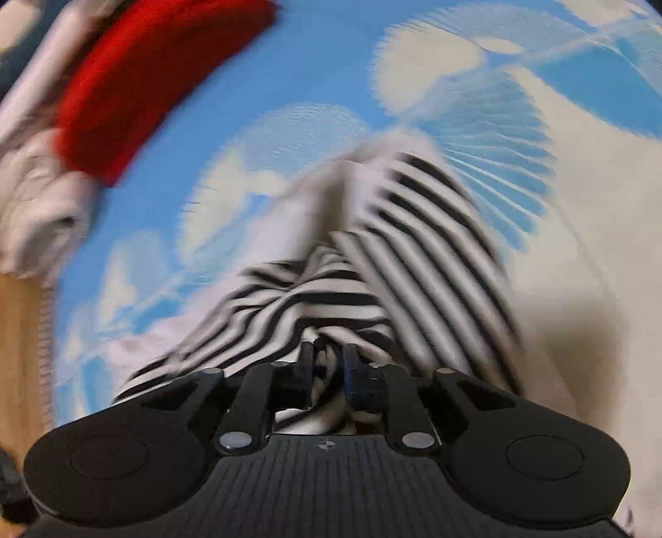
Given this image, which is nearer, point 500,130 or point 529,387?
point 529,387

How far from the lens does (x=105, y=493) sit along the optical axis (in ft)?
0.108

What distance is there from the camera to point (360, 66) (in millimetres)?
301

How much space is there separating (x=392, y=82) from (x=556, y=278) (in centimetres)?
24.4

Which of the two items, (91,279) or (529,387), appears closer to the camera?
(529,387)

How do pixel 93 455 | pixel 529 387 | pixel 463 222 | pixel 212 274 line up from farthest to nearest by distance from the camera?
pixel 212 274
pixel 463 222
pixel 529 387
pixel 93 455

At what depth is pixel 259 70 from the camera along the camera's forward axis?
1.373 feet

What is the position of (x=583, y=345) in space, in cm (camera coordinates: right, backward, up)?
(15.7, -14.0, -4.2)

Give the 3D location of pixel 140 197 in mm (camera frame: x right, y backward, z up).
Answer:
(-360, -501, 154)

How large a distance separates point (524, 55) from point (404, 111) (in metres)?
0.149

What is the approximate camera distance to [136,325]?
383 mm

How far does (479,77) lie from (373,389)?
11.34 inches

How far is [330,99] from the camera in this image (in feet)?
1.009

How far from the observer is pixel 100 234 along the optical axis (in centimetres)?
59.4

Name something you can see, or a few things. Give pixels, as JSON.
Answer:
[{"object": "garment", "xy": [314, 298]}]

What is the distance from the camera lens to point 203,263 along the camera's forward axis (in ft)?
1.099

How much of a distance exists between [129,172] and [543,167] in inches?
30.35

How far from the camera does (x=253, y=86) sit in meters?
0.408
